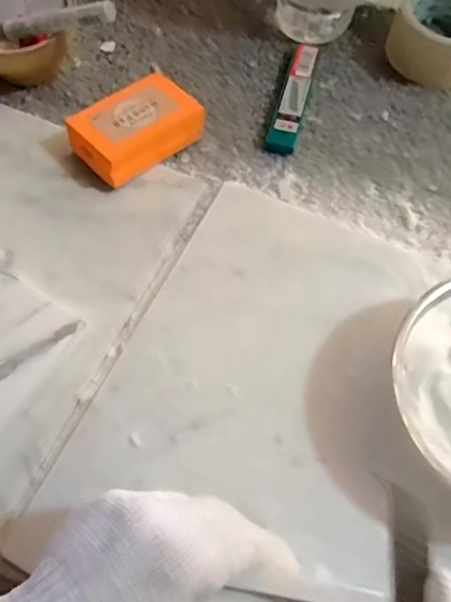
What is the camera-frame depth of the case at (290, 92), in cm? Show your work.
Edges: (307, 44), (276, 153)
True size across the view ≈ 9.4 cm
Size in the image = √((307 - 276)² + (153 - 44)²) = 113 px
Focal length ≈ 610 px
Depth = focal length × true size / size in the image = 610 × 9.4 / 113 = 50.7 cm
